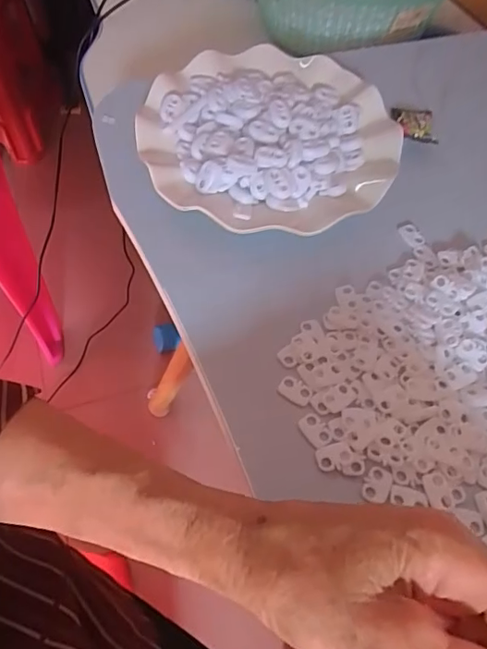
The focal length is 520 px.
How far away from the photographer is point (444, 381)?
0.29m

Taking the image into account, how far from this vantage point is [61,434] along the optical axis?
252mm

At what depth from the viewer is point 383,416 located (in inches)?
11.07

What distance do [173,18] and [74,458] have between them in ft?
2.09

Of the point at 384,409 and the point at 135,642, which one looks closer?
the point at 384,409

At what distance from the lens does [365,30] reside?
50.9cm

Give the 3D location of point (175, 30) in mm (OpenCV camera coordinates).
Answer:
(-95, -407, 696)

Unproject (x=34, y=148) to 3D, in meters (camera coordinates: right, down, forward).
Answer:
(-0.620, -0.523, 1.489)

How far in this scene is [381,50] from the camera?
43.8cm

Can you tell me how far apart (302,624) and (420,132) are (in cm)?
33.0

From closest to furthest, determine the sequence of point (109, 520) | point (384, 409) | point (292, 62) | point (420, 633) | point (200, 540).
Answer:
point (420, 633)
point (200, 540)
point (109, 520)
point (384, 409)
point (292, 62)

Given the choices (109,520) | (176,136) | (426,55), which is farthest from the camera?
(426,55)

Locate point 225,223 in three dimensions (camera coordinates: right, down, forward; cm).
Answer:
(-1.2, -6.2, 31.6)

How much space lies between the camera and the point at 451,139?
1.258 feet

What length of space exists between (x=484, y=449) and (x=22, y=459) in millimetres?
230

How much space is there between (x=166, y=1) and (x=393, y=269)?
0.51m

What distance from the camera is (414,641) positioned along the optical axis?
0.17 m

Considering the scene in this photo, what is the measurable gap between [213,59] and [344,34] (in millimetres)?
190

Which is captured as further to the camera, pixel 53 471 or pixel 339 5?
pixel 339 5

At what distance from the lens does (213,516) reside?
0.676 feet

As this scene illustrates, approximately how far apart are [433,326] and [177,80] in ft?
0.82

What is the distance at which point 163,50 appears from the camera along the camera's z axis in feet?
2.43

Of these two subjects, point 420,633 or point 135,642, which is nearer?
point 420,633
